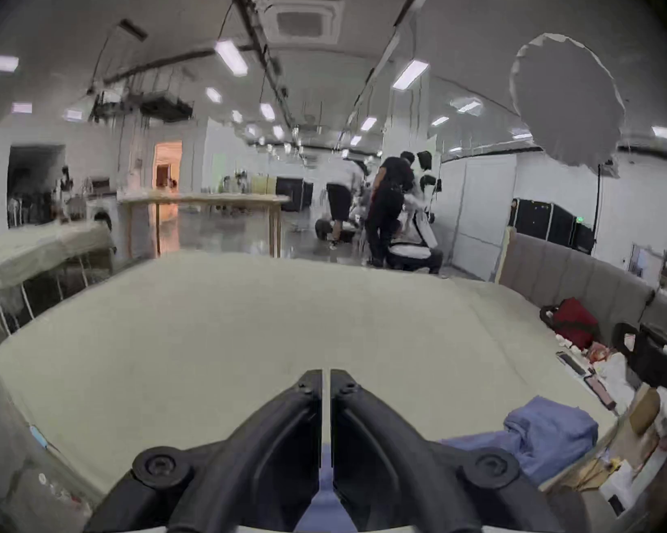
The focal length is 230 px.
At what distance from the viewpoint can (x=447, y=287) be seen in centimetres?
106.2

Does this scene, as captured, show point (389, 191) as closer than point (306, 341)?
No

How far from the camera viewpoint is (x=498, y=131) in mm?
6093

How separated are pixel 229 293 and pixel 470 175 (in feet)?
11.887

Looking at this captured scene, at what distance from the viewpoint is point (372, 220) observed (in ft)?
8.985

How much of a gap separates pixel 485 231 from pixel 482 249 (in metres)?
0.250

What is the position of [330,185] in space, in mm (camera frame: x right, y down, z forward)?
(-37, -1111, 3042)

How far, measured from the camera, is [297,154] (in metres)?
7.612

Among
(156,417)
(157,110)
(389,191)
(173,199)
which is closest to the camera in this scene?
(156,417)

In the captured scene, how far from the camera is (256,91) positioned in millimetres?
5576

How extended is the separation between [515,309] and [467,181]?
2916mm

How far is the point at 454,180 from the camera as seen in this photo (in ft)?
11.079

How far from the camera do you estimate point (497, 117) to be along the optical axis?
5607 millimetres

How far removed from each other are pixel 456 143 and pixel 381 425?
945.3cm

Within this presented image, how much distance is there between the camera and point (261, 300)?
27.27 inches

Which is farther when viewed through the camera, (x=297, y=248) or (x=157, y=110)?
(x=157, y=110)

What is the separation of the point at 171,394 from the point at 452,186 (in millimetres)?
4156

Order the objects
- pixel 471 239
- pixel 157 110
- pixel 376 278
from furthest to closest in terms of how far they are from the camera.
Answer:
pixel 157 110, pixel 471 239, pixel 376 278

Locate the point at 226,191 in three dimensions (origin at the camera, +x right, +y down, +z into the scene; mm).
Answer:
(-2899, -2073, 5650)

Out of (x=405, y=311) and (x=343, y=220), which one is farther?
(x=343, y=220)

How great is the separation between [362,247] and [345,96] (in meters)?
6.259

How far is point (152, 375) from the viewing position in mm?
313

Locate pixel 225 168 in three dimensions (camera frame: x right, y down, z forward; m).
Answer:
(-3.614, -3.332, 6.785)
